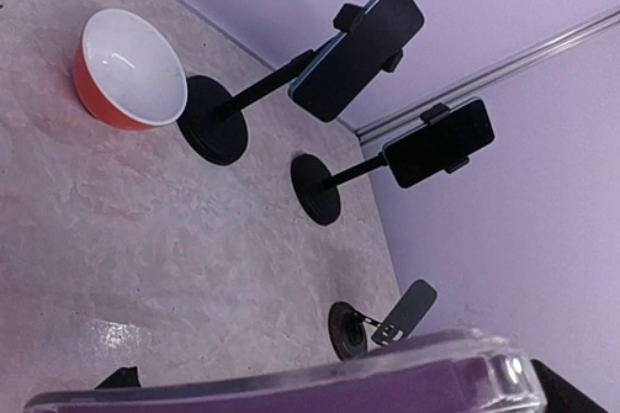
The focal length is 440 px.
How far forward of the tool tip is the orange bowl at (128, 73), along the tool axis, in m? 0.315
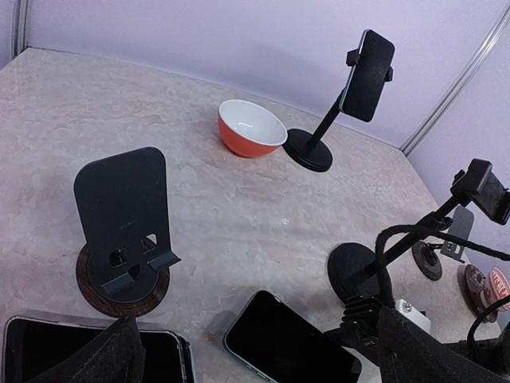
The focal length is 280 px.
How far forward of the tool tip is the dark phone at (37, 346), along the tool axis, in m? 0.017
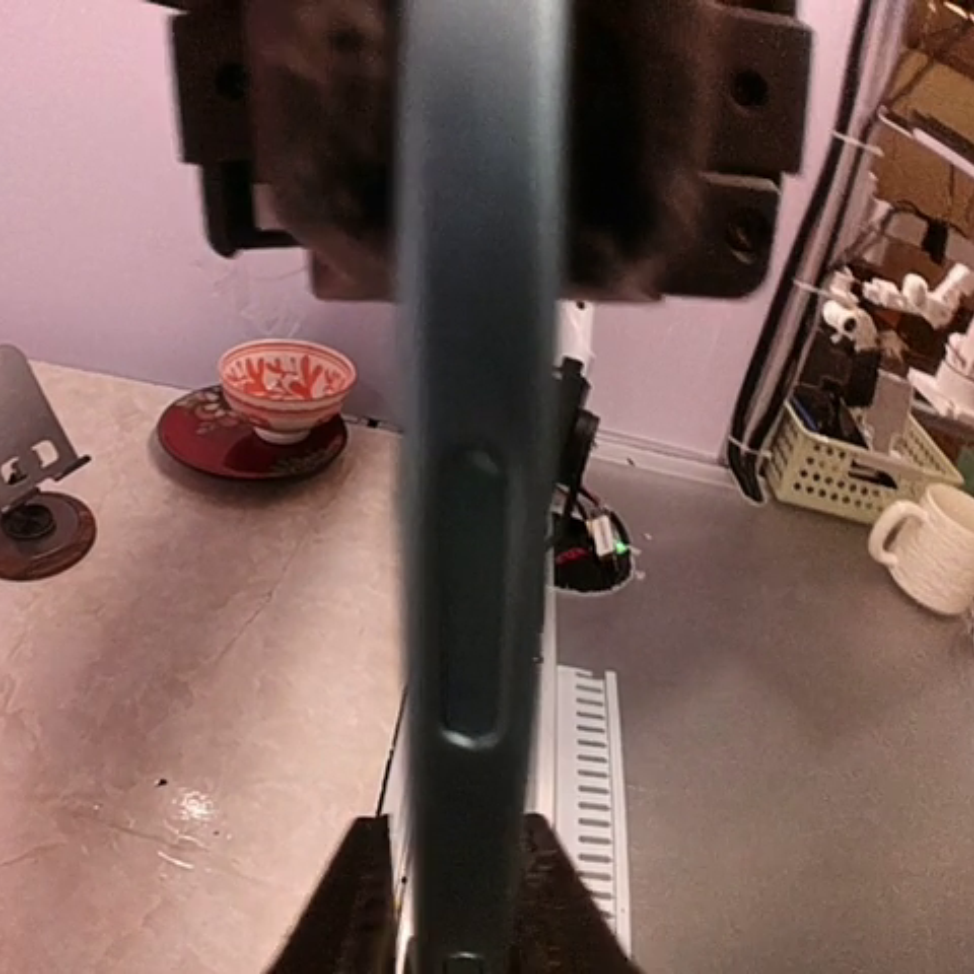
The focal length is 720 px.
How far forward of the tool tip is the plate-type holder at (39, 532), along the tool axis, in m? 0.315
